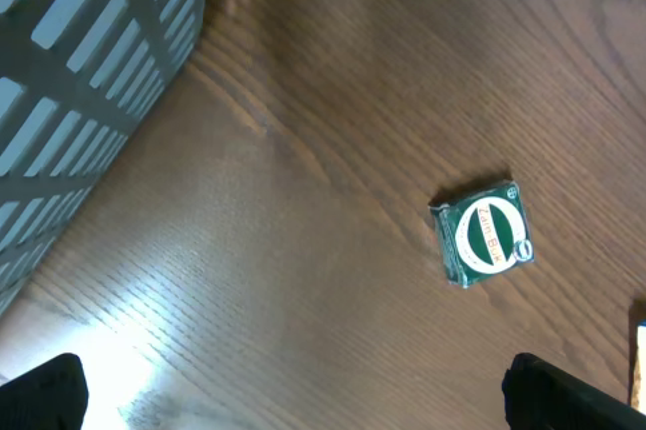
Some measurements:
[request] I need to know whether the small green square packet near (485, 235) is less than 18 cm from the hand's fingertips. Reply YES or NO.
[reply] NO
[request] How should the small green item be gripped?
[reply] Gently, by two opposite sides
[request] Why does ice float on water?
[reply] Ice is less dense than liquid water because its molecules are spaced farther apart.
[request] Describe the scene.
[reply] A brown wood-grain surface holds a small green square packet with a round white logo, and a grey slatted plastic object sits at the upper left. Black gripper tips show at the bottom, and something partly cut off is at the right edge. A bright patch of light reflects off the surface at the lower left.
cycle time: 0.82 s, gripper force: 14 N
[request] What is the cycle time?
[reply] The cycle time is 0.82 s.
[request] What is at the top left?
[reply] A grey slatted plastic basket
